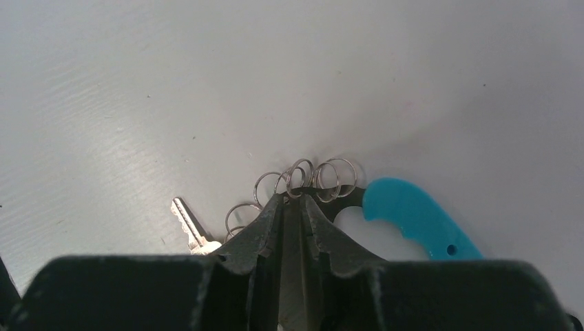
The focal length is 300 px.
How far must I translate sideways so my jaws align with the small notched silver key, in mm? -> left: 53
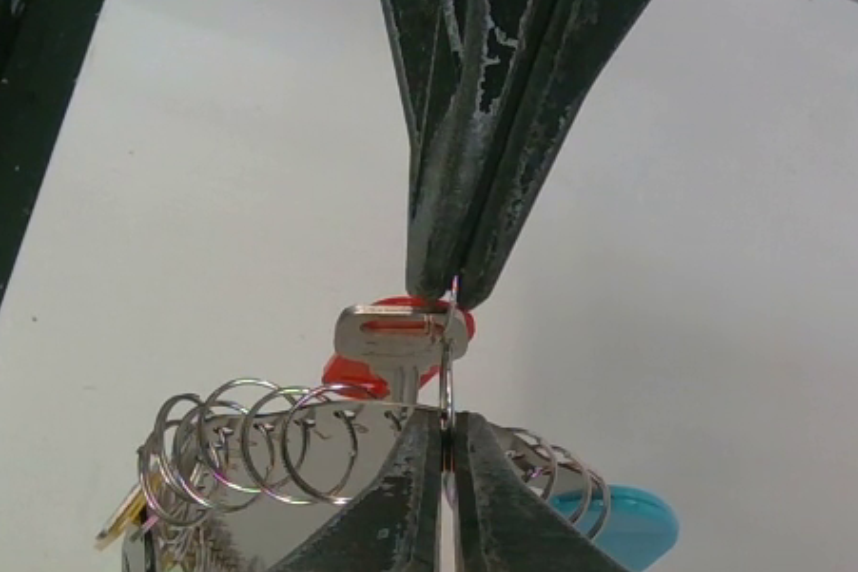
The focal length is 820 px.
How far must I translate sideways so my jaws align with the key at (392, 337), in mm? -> left: 9
